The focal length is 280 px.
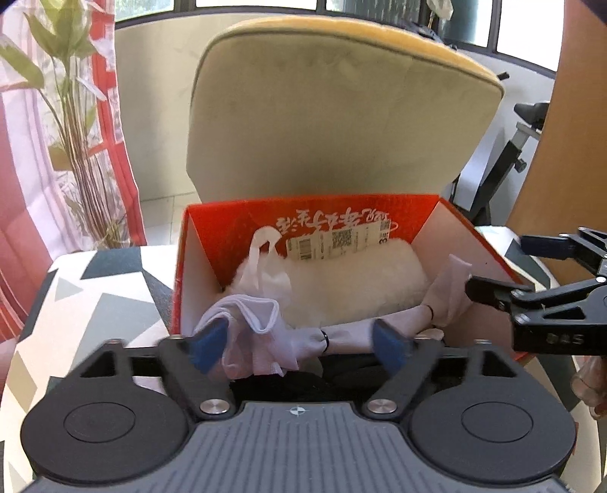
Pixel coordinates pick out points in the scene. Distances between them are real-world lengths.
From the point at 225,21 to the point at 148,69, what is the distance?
0.445m

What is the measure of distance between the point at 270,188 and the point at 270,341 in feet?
0.795

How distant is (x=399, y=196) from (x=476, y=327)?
0.572 feet

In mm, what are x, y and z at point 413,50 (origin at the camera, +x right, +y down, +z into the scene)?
(114, -204, 209)

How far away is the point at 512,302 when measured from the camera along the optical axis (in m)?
0.141

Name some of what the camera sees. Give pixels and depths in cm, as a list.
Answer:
- red box (379, 212): 32.0 cm
- white cloth (265, 333): 15.9 cm

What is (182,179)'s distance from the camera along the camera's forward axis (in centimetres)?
149.6

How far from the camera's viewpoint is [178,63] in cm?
106.2

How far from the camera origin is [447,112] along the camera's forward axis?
283mm

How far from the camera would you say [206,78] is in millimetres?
234

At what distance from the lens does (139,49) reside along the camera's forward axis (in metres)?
0.932

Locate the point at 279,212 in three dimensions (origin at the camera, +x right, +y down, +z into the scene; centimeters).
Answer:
(-2.0, -4.5, 28.9)

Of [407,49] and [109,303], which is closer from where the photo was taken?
[407,49]

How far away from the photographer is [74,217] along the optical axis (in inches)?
16.62

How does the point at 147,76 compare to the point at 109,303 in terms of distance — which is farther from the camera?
the point at 147,76

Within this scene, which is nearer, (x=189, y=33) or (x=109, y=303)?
(x=109, y=303)

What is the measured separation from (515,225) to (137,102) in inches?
64.29

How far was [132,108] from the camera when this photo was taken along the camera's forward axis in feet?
3.702
